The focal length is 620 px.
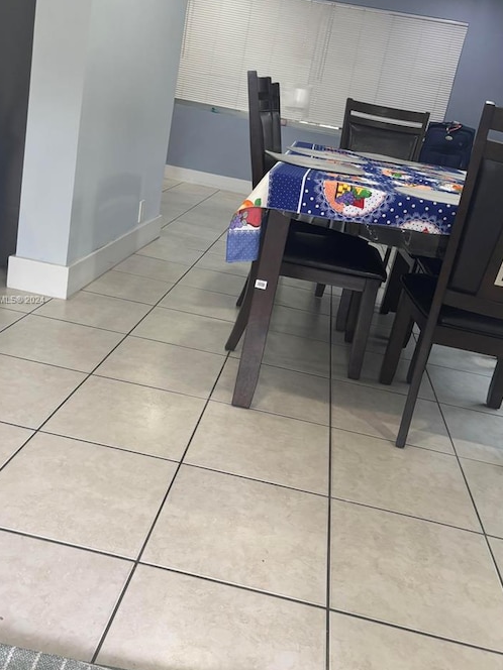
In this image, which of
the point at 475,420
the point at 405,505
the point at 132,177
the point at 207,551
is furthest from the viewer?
the point at 132,177

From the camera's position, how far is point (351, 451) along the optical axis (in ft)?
6.16

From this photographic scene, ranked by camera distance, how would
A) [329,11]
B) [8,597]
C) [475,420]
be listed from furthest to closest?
[329,11], [475,420], [8,597]

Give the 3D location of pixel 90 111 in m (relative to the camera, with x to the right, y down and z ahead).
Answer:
(-0.65, -0.91, 2.44)

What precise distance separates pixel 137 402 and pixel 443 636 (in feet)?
3.40

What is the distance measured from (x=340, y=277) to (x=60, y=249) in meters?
1.21

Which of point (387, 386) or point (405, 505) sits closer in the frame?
point (405, 505)

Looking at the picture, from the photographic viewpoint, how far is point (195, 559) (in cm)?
134

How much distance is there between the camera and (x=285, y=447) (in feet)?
5.99

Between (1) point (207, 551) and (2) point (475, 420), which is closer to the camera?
(1) point (207, 551)

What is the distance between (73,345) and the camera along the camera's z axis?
2.17m

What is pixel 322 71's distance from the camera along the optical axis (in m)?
5.94

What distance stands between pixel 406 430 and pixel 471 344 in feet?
1.07

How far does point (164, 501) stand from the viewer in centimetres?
149

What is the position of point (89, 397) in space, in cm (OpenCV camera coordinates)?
(-49, 19, 187)

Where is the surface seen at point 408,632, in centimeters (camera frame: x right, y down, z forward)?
(31, 59, 127)

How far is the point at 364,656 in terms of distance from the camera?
120 centimetres

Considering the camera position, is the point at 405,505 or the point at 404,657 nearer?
the point at 404,657

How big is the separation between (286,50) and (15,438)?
211 inches

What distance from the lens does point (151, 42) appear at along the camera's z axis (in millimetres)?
2968

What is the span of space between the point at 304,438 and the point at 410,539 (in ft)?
1.51

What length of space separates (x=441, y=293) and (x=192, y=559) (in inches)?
39.4

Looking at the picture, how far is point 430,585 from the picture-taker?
1407 millimetres
